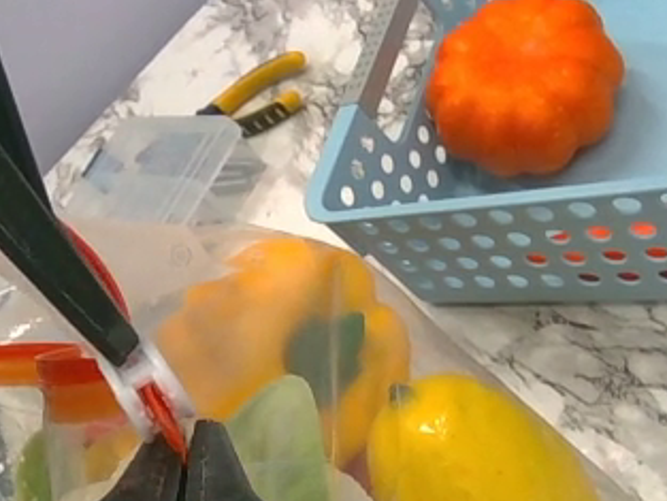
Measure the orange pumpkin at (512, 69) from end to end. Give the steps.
Real size ≈ 7.6 cm
Endpoints: (472, 18), (578, 151)
Apparent size = √((578 - 472)² + (151 - 18)²) = 170 px
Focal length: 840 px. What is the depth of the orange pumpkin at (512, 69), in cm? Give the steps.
Depth = focal length · real size / apparent size = 840 · 7.6 / 170 = 37.6 cm
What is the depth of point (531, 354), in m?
0.349
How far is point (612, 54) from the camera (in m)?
0.355
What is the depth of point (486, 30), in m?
0.368
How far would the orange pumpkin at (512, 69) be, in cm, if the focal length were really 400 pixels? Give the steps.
Depth = focal length · real size / apparent size = 400 · 7.6 / 170 = 17.9 cm
